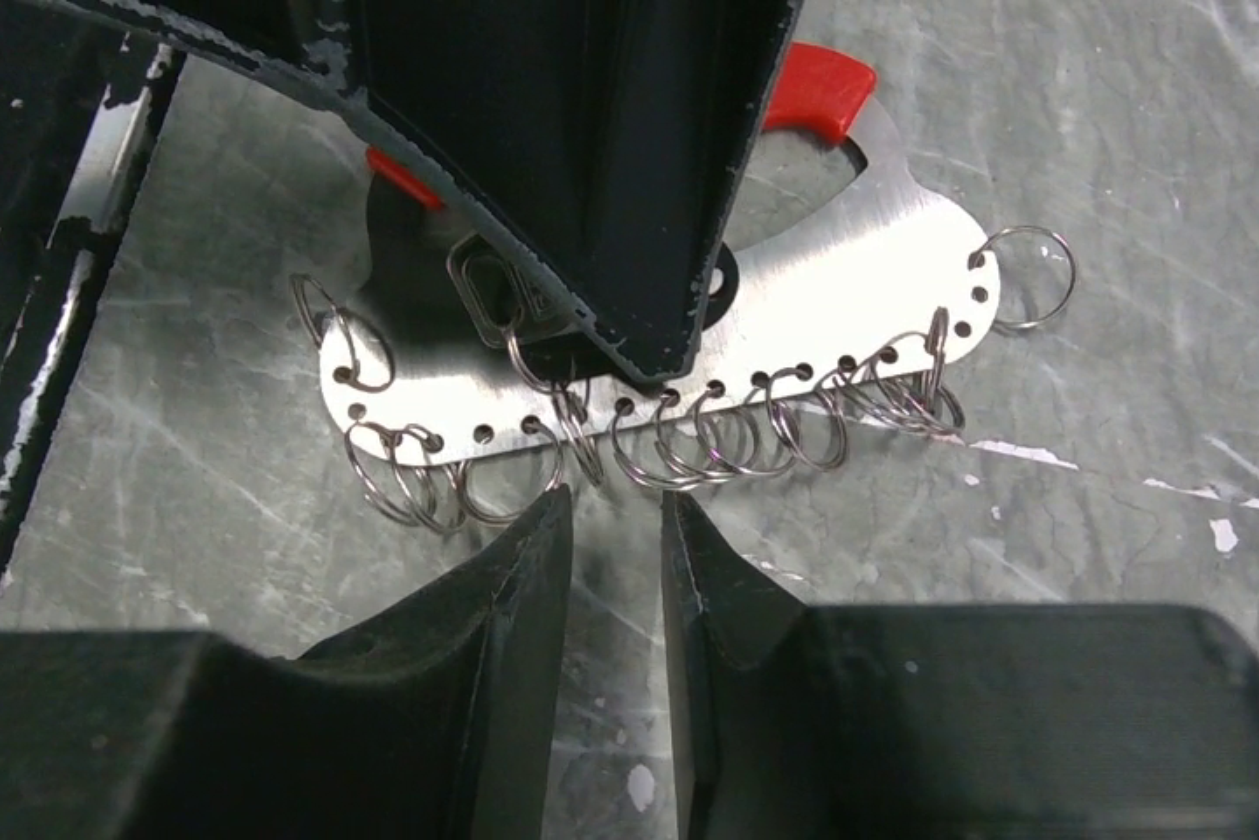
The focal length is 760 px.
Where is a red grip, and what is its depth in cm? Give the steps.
Pixel: (826, 83)
Opposite edges: (810, 130), (837, 51)
Size in pixels = √((837 - 810)² + (130 - 51)²) = 83 px
True size ≈ 2.1 cm
Distance from the camera = focal length · true size / size in pixels = 760 · 2.1 / 83 = 19.2 cm
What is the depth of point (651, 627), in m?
0.158
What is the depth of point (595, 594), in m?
0.158
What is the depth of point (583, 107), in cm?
11.3
